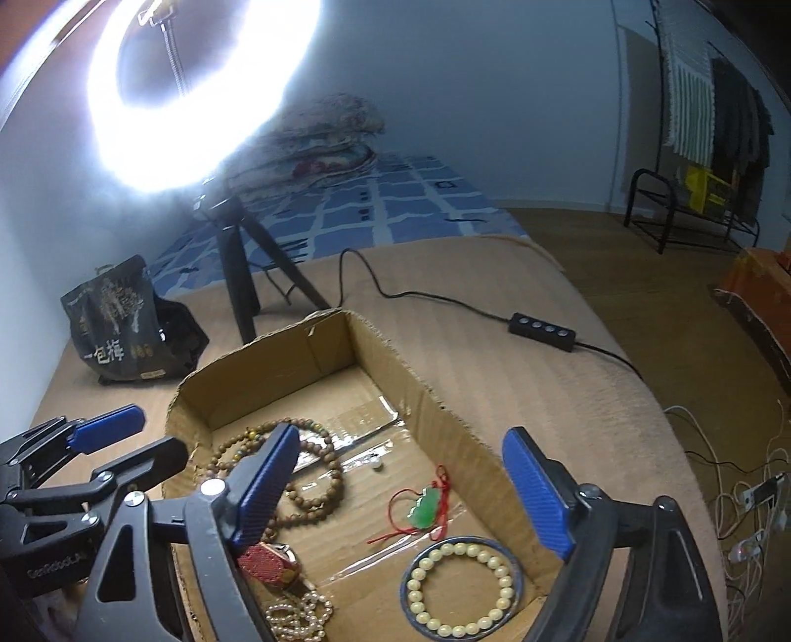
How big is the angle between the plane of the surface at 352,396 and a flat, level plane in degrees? 5
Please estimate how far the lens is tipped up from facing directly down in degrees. 52
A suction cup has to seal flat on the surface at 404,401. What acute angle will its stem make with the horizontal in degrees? 8
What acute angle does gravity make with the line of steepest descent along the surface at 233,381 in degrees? 7
